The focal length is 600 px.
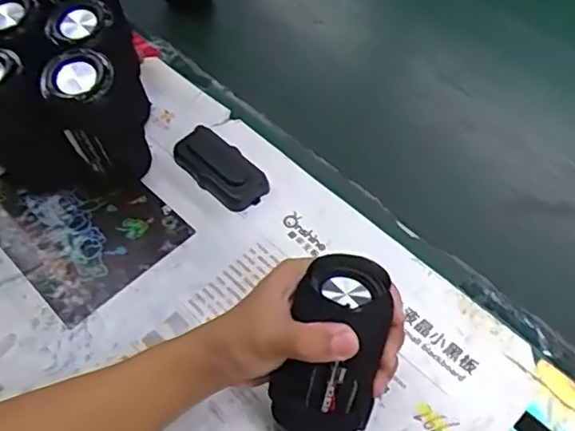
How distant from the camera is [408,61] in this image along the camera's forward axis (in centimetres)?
117.3

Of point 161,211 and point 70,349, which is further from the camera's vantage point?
point 161,211

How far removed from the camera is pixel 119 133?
22.19 inches

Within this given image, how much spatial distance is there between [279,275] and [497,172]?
0.328 metres

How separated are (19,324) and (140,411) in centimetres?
17.9

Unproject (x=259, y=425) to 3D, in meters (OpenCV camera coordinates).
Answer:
(-0.022, 0.171, 0.489)

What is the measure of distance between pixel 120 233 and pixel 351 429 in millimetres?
304

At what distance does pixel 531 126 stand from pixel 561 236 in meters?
0.121

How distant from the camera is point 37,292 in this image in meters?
0.564

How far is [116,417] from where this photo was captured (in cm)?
43.5

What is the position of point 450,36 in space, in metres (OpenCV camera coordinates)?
(0.280, -0.307, 1.028)

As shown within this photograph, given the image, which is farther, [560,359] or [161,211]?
[161,211]

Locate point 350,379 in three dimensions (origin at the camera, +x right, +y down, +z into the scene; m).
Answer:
(0.042, 0.108, 0.397)

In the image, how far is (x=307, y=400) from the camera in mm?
407

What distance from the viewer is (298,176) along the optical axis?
0.619m

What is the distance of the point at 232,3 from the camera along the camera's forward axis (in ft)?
2.872

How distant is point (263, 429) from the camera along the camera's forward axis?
488 mm

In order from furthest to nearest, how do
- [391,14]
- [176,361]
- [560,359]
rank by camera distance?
[391,14] → [560,359] → [176,361]

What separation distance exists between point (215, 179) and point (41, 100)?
7.04 inches

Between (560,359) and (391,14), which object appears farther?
(391,14)

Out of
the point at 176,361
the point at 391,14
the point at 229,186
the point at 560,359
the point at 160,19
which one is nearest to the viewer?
the point at 176,361

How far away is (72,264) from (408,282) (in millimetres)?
321

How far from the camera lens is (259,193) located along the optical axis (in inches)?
23.97
